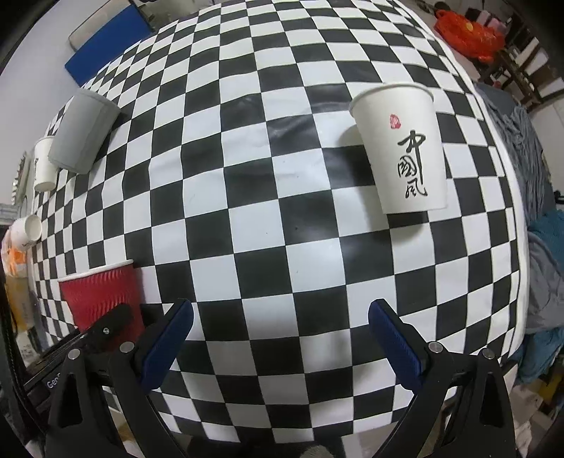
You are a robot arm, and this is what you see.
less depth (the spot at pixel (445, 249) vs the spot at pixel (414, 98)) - The spot at pixel (414, 98)
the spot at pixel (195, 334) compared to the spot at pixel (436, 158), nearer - The spot at pixel (436, 158)
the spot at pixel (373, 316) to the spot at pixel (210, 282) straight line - 136 mm
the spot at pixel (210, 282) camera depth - 181 mm
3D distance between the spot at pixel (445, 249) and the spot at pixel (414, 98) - 133 mm
